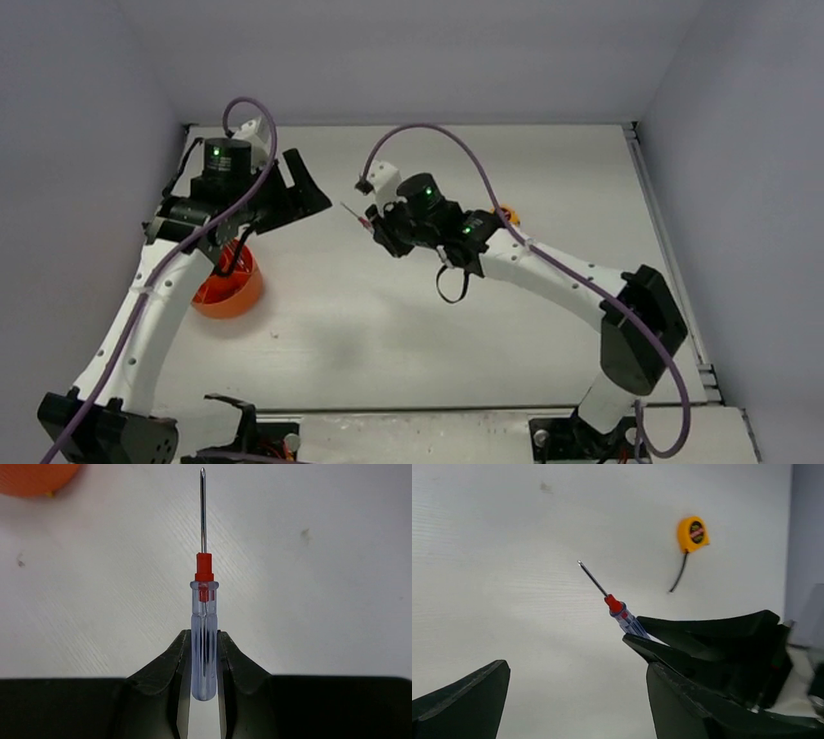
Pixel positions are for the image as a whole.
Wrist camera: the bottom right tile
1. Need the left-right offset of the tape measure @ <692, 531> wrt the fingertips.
181 millimeters to the right
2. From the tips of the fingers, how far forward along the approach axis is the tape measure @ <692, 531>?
377 millimeters
